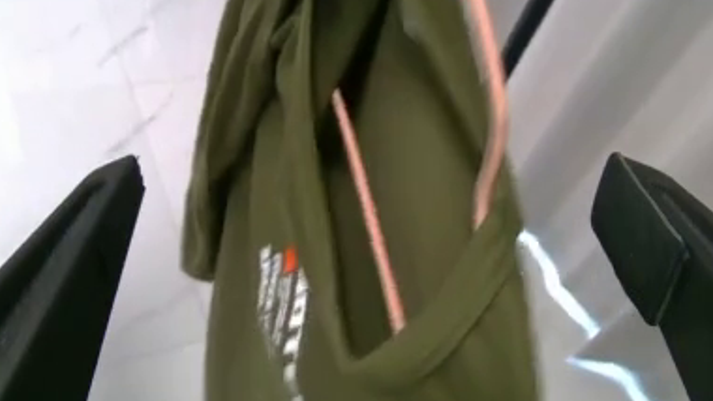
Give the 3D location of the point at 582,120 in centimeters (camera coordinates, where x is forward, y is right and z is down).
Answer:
(138.1, 50.6, -18.0)

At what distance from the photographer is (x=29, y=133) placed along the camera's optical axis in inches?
56.94

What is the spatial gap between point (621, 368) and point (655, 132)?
555 millimetres

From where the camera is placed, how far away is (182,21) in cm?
185.6

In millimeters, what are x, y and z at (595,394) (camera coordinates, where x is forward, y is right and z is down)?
(1434, 551, 447)

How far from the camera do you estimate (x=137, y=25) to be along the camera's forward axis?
5.890 feet

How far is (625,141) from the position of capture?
4.424 ft

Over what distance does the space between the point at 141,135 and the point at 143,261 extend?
381mm

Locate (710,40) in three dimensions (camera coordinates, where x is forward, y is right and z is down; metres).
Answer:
(1.138, 0.651, -0.297)

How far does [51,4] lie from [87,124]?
51.9cm

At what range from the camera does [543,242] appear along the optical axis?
1621mm

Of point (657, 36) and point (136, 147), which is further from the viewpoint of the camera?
point (136, 147)

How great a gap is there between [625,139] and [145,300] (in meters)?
1.093

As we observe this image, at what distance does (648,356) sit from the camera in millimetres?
1359

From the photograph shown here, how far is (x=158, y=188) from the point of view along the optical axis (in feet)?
4.738

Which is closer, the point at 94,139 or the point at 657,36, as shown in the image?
the point at 657,36

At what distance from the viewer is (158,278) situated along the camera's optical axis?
131.0 cm

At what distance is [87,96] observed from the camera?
5.142ft

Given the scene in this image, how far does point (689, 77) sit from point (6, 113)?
1.538 meters

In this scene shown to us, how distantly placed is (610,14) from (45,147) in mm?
1305
